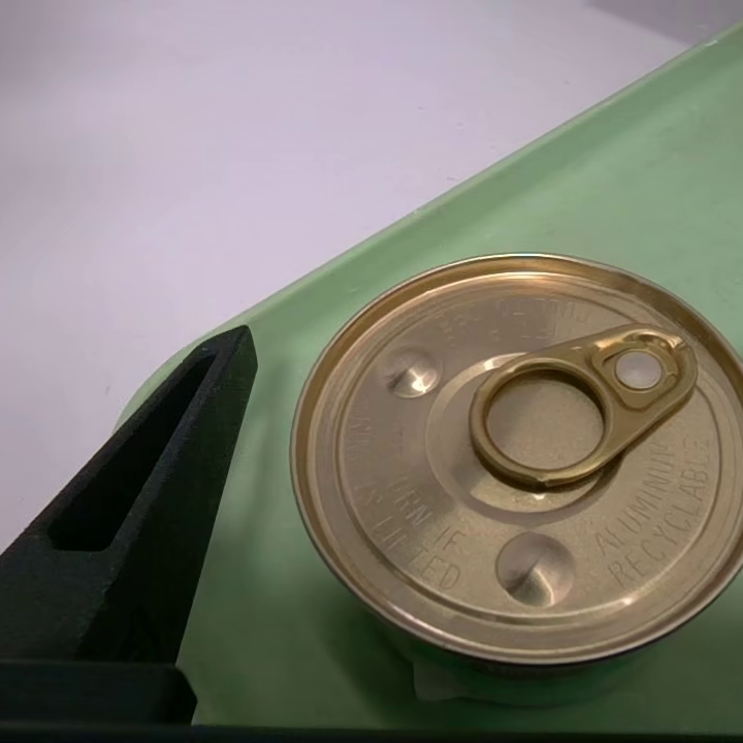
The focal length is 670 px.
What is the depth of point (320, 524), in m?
0.08
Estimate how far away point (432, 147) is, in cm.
18.1
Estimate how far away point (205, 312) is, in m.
0.15
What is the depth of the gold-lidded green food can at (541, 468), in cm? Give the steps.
Real size ≈ 5.9 cm
Edges: (373, 300), (690, 617)
Size in pixels = √((690 − 373)² + (617 − 300)²) = 448 px
Depth = focal length × real size / size in pixels = 670 × 5.9 / 448 = 8.8 cm
